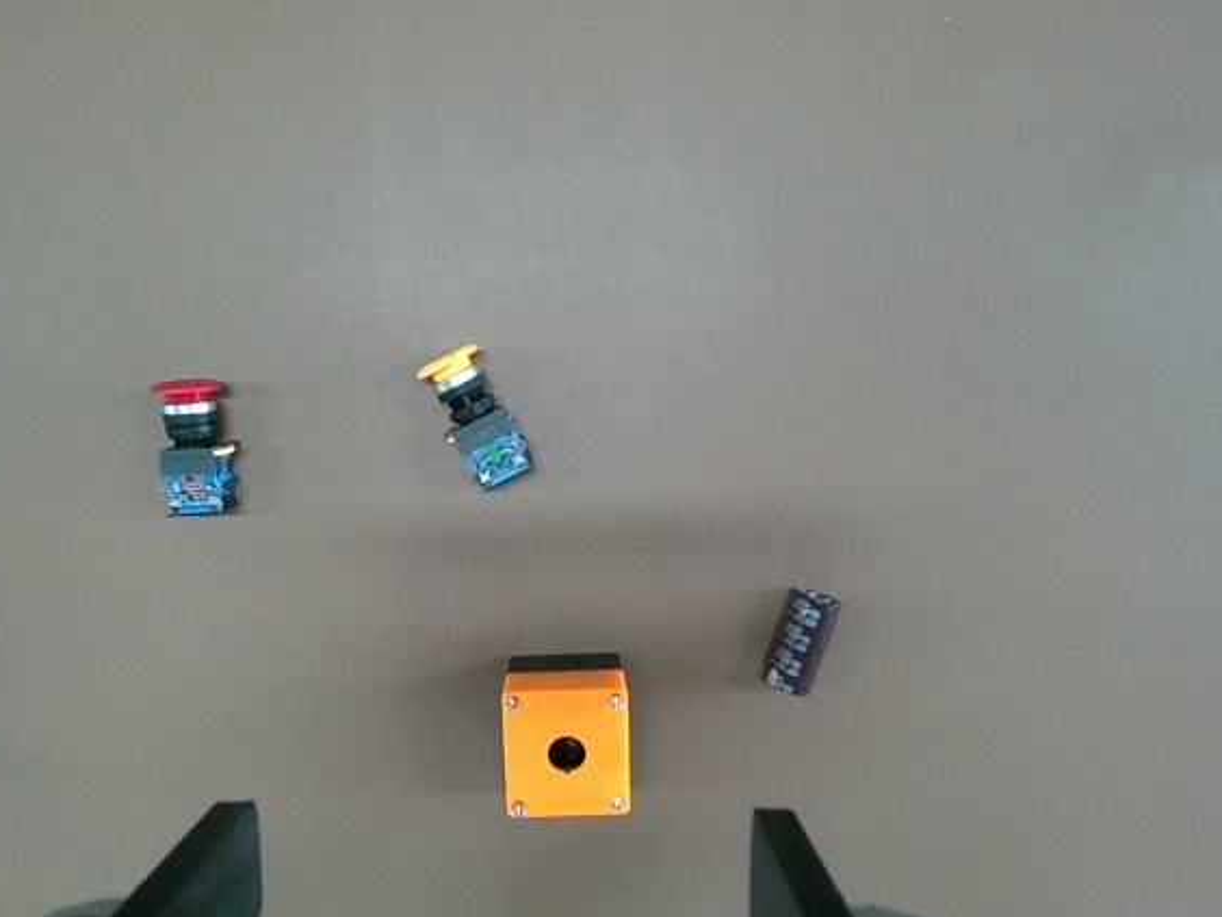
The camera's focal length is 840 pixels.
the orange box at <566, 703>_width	7.1 centimetres
